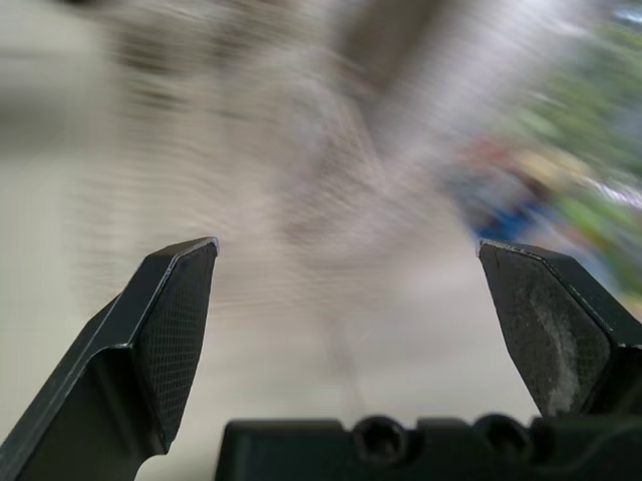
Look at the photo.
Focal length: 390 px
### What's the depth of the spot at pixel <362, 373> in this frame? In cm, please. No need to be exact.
32 centimeters

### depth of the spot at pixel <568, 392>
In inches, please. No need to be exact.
3 inches

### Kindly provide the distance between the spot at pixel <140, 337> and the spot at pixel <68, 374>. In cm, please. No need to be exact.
1 centimeter

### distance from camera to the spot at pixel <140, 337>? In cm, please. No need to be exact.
6 centimeters

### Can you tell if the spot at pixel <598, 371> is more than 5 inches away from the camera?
no

